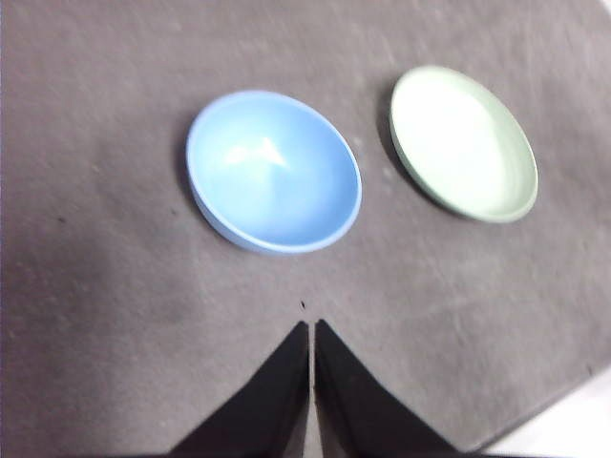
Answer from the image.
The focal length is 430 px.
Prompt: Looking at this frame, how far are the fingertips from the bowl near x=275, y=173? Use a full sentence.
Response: Right now, the bowl near x=275, y=173 is 27.3cm from the gripper tips.

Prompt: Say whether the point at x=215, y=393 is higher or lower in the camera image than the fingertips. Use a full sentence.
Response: The point at x=215, y=393 is lower in the camera image.

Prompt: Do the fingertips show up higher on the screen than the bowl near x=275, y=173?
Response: No.

